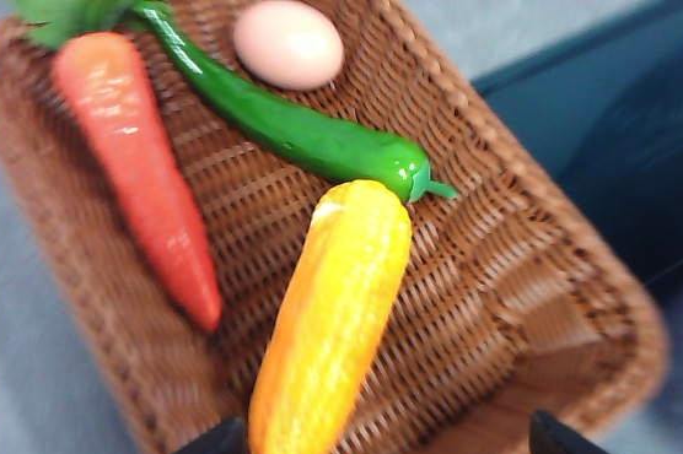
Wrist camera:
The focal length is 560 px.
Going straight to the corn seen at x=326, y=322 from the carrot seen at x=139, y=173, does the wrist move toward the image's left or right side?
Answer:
right
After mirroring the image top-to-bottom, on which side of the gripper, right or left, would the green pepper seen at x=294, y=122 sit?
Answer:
left
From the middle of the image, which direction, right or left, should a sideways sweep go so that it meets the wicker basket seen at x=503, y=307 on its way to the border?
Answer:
right
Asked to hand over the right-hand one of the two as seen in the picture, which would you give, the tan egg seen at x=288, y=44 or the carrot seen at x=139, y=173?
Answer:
the tan egg
